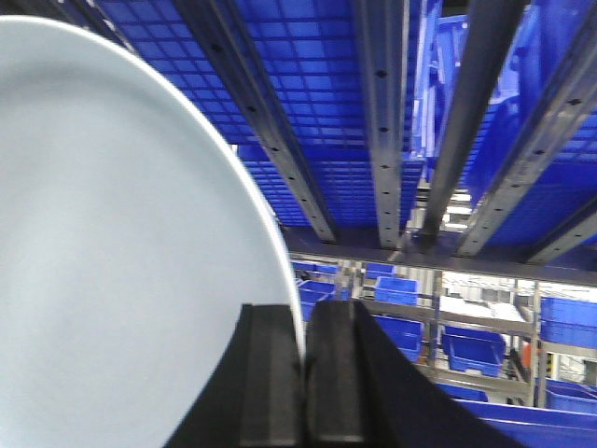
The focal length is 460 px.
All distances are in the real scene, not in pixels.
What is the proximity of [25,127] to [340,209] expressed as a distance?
862mm

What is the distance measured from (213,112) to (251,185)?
0.579m

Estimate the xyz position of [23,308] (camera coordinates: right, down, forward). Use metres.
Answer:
(-0.101, 0.037, 0.171)

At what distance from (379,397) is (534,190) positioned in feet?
2.409

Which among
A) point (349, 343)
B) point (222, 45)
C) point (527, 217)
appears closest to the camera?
point (349, 343)

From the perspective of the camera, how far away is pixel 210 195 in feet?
0.463

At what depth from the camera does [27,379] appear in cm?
17.0

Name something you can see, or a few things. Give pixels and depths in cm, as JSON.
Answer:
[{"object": "pale bluish-white plate", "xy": [122, 253], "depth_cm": 16.0}]

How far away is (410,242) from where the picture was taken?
3.568ft

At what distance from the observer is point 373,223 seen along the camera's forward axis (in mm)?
1068

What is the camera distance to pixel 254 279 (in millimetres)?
134

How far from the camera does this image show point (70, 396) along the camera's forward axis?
0.164 metres

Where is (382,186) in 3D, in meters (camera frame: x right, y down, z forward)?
(0.136, -0.035, 0.736)

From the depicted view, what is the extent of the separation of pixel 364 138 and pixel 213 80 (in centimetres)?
22.6

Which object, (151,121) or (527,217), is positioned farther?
(527,217)

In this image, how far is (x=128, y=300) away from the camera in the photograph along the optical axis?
6.27 inches

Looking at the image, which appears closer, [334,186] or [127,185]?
[127,185]

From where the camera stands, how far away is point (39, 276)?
17.0cm
